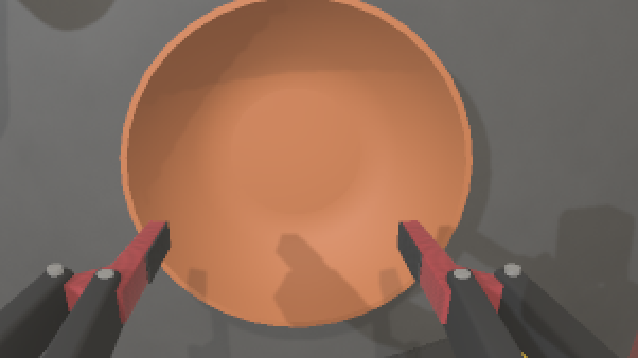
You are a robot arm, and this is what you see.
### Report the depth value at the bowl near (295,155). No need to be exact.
Estimated at 23 cm.

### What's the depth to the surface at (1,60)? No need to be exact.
It's 20 cm away.

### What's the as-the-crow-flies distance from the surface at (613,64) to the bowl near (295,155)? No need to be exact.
Around 19 cm, point to point.

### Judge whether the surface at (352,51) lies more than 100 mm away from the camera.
Yes.

